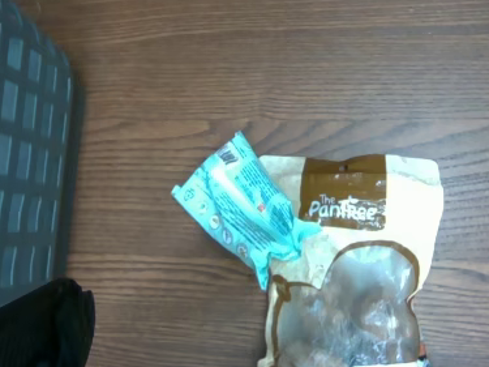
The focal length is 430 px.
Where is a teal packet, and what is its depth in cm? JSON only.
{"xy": [230, 197], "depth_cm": 33.5}
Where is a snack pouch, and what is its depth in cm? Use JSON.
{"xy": [343, 329], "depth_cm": 31.3}
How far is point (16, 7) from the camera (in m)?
0.298
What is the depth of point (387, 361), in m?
0.303
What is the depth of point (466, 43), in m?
0.381
